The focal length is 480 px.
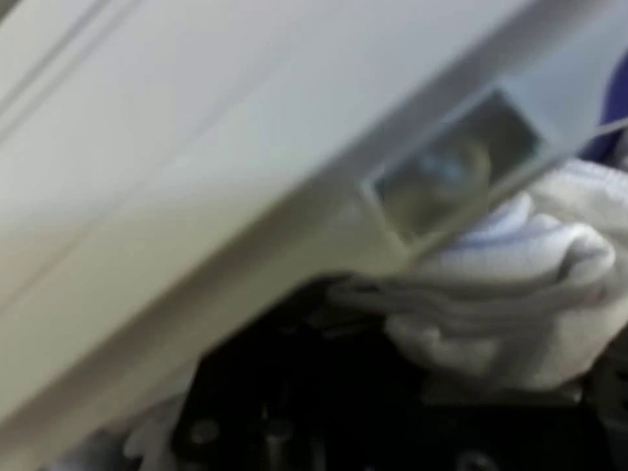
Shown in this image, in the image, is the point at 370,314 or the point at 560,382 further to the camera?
the point at 370,314

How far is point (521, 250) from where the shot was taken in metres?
0.093

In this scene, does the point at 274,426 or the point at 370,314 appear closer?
the point at 274,426

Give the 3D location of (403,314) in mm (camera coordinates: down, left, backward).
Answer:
(17, -20, -104)

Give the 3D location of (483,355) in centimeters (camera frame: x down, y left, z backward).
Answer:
(2.4, -3.4, -9.4)

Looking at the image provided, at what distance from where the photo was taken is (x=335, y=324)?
11.5 centimetres

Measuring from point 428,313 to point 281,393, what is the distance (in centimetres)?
3.5

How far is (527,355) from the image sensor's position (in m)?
0.092

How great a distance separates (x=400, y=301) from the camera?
0.343 feet

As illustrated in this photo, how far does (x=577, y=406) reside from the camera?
0.085 meters

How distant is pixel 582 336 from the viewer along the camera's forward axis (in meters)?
0.089

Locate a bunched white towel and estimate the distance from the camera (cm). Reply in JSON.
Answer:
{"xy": [546, 288], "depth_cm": 9.4}

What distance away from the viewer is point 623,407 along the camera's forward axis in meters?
0.083

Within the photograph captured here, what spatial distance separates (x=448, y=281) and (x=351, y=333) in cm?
2.9

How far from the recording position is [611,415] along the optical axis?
3.18 inches

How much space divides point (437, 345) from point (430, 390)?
0.011 metres

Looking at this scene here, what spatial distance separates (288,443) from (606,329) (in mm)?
65
